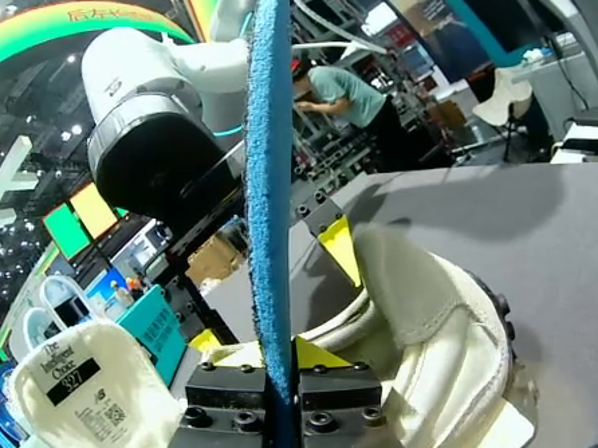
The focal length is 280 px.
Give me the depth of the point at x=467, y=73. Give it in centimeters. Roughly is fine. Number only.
303
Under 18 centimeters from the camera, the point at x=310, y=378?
Yes.
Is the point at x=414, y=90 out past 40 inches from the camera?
Yes.
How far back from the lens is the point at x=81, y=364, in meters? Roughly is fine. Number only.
0.10
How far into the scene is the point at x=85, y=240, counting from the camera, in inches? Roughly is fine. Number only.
208
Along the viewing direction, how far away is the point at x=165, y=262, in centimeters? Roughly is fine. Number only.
18
